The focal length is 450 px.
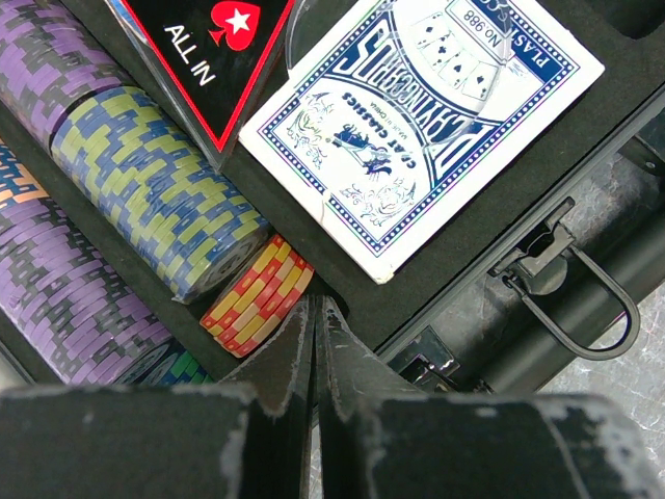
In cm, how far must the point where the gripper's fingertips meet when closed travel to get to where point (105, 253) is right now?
7.6

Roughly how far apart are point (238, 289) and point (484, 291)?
10.6 cm

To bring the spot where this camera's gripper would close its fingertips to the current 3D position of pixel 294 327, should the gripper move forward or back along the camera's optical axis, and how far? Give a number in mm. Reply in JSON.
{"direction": "back", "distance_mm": 38}

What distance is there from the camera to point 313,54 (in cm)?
13.5

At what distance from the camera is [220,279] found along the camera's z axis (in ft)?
0.464

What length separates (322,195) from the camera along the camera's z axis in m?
0.138

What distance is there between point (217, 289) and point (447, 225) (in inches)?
2.99

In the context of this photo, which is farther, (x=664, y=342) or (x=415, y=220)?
(x=664, y=342)

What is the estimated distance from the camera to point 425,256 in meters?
0.141

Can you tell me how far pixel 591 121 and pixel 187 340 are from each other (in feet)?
0.477

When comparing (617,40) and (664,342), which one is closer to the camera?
(617,40)

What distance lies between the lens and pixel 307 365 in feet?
0.290

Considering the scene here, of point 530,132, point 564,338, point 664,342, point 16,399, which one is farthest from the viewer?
point 664,342

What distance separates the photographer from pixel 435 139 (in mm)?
132

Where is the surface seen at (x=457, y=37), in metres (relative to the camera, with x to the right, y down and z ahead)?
(0.036, -0.061, 0.130)

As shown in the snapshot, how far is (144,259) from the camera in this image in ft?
0.472

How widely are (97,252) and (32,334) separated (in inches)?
1.29

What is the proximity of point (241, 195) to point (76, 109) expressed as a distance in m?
0.057

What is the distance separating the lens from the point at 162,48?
0.135 meters

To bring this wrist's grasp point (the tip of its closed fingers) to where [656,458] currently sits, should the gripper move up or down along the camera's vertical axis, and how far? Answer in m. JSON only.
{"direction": "down", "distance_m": 0.066}

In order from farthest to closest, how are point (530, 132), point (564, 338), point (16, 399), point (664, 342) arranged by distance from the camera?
point (664, 342) > point (564, 338) > point (530, 132) > point (16, 399)

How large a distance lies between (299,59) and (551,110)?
0.075 meters

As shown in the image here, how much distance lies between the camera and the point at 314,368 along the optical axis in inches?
3.51

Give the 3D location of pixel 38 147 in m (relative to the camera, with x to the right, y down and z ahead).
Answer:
(-0.105, -0.037, 0.157)

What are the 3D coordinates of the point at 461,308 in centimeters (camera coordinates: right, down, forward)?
(5.4, 2.5, 19.1)

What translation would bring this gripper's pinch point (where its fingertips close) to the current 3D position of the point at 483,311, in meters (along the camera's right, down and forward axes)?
(0.069, 0.007, 0.040)

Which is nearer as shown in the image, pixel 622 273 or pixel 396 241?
pixel 396 241
